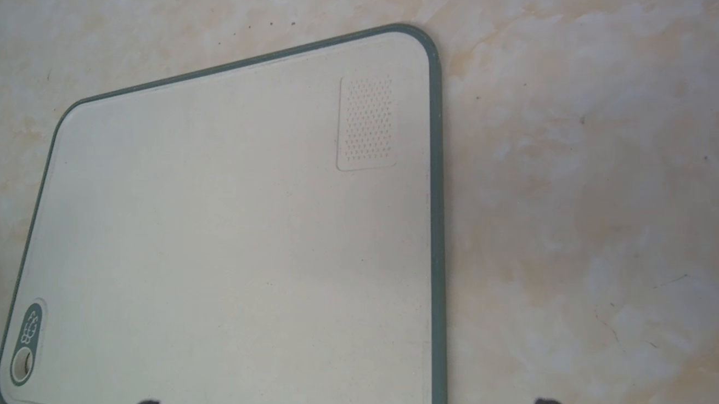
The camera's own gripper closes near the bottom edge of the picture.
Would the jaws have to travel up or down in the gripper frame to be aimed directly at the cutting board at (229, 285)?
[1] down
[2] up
1
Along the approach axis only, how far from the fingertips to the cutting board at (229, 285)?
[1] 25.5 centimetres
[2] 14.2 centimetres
2
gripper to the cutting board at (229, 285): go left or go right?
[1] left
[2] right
1
